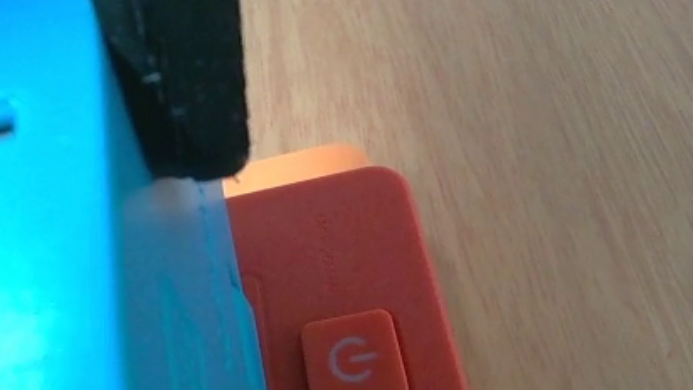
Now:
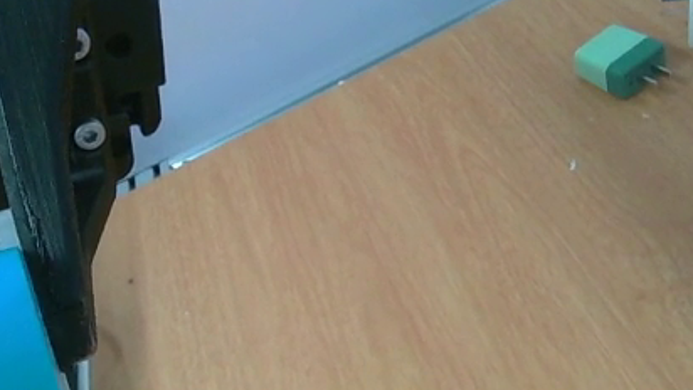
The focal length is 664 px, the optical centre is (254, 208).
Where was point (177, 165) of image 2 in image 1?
out of view
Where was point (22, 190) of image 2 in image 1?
moved
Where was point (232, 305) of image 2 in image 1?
out of view
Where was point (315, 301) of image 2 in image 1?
out of view
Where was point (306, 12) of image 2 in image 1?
out of view
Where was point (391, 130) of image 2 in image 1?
out of view
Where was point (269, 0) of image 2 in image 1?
out of view
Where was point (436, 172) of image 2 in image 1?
out of view
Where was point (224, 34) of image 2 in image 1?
out of view
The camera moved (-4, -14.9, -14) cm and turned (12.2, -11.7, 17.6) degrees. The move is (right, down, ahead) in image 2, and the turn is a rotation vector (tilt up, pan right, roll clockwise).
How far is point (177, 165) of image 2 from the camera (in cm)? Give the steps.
In image 1: out of view, so can't triangulate
Estimated depth ≈ 67.4 cm
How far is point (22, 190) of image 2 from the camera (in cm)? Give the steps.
In image 1: it moved, so can't triangulate
Estimated depth ≈ 9.4 cm
